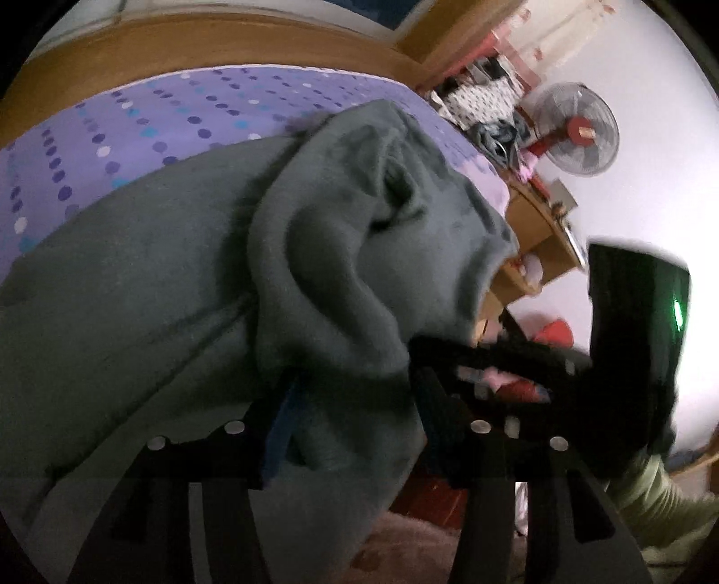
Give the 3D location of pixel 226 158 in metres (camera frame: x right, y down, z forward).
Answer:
(-0.092, -0.101, 0.158)

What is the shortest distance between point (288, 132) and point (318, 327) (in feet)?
0.707

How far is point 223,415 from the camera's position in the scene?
3.97 inches

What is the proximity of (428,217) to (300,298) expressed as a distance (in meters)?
0.141

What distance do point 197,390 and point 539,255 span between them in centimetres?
168.1

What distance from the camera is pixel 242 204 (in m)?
0.150

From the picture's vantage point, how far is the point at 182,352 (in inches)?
3.89

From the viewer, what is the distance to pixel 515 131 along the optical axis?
72.2 centimetres

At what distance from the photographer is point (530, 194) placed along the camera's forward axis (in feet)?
3.048

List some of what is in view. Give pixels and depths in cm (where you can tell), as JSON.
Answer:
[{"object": "fan", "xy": [578, 130]}, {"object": "dotted purple bed", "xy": [148, 130], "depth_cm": 14.4}]

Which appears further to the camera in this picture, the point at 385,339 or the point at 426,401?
the point at 385,339

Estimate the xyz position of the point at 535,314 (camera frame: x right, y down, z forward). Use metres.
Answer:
(1.234, 0.073, 1.659)

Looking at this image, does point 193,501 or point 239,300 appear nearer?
point 193,501

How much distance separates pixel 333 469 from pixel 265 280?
9.4 centimetres

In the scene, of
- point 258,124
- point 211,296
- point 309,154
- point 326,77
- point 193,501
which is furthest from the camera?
point 326,77

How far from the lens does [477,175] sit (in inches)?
18.83

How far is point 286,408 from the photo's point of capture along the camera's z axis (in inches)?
3.65

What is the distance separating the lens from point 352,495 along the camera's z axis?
0.115m
